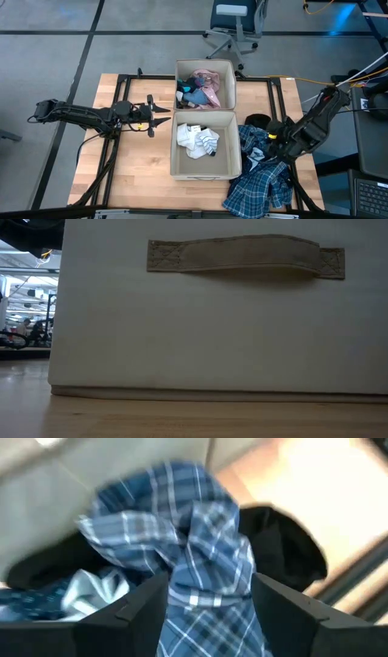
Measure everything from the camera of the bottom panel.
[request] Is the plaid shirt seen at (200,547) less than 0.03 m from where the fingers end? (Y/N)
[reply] N
